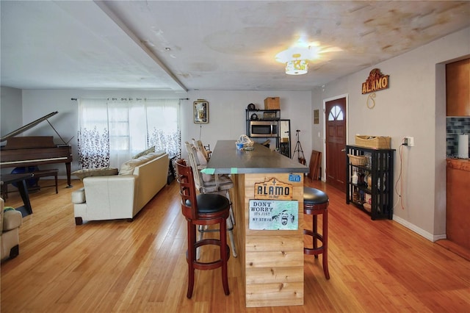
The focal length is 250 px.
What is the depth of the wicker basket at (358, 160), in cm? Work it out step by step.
Edge pixels: (348, 159), (366, 160)
Physical span ≈ 26.6 cm
Apparent span = √((366 - 348)² + (160 - 159)²) = 18 px
Depth = focal length · physical span / apparent span = 250 · 26.6 / 18 = 369.4 cm
